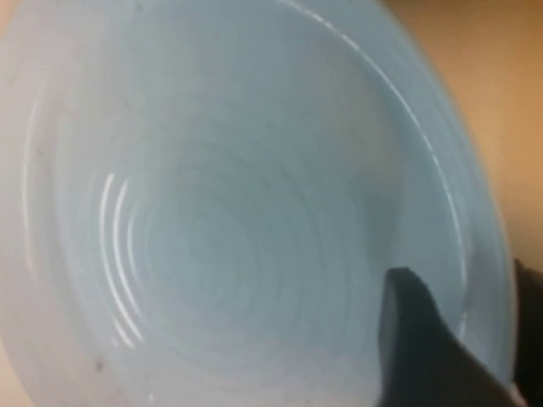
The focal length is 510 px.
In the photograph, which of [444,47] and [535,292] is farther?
[444,47]

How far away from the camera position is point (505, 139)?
12.5 cm

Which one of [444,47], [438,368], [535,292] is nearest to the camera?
[438,368]

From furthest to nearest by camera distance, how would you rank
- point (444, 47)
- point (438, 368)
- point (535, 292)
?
1. point (444, 47)
2. point (535, 292)
3. point (438, 368)

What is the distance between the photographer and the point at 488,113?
12.6cm

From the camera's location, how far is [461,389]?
68 mm

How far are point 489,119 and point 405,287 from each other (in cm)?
5.1

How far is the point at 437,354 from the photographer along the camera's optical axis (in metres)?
0.08

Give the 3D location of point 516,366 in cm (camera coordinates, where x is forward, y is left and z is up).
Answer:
(11.3, -5.5, -3.4)

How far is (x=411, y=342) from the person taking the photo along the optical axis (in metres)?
0.08

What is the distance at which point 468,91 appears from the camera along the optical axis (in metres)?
0.13

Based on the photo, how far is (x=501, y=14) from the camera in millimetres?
122

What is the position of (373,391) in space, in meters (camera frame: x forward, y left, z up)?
(0.152, -0.032, -0.054)

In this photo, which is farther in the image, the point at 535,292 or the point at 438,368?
the point at 535,292

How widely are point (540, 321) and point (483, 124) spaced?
5.0cm

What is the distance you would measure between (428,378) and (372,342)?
81 mm

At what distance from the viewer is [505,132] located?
0.410 feet

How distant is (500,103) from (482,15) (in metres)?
0.02

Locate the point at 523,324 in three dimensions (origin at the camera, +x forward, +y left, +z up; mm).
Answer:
(109, -55, -24)

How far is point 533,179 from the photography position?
0.404ft

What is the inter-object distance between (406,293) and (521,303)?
0.095 feet
